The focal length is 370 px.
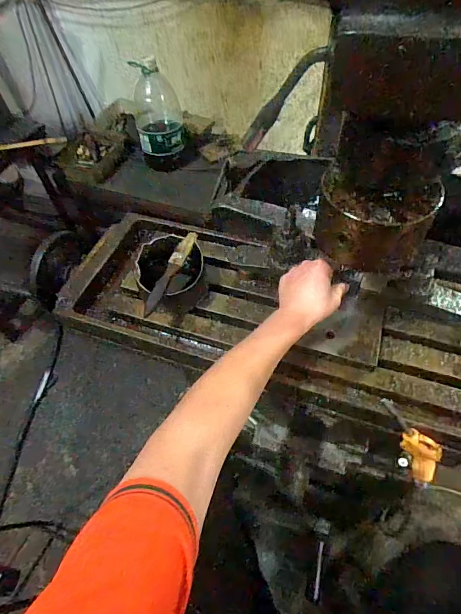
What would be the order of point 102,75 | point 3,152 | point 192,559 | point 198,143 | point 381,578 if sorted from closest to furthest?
point 192,559, point 381,578, point 3,152, point 198,143, point 102,75

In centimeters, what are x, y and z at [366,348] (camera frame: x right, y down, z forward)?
(17.7, 5.5, 48.4)

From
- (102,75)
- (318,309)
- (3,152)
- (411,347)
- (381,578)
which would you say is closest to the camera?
(318,309)

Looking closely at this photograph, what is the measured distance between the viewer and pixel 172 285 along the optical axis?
531 mm

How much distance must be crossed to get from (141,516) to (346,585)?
48.6 cm

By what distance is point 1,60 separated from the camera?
170.3 cm

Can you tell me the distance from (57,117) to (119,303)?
5.882 ft

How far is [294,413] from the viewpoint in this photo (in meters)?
0.618

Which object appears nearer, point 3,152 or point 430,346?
point 430,346

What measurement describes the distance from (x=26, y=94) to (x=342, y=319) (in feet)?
6.585

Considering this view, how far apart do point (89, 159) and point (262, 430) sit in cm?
136.7

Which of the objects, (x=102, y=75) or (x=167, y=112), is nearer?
(x=167, y=112)

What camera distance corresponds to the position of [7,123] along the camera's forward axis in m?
1.281

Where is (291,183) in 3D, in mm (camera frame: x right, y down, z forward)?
(121, -247, 742)

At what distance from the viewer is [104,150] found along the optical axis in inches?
60.86

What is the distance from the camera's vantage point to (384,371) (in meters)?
0.478

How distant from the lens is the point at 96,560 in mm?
214

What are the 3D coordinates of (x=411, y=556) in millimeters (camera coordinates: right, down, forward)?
(278, 382, 568)

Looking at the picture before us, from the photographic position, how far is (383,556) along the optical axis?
1.883ft

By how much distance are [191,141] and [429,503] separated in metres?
1.463

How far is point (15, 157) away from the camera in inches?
52.24

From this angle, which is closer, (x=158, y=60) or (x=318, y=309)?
(x=318, y=309)

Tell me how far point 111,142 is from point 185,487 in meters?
1.610
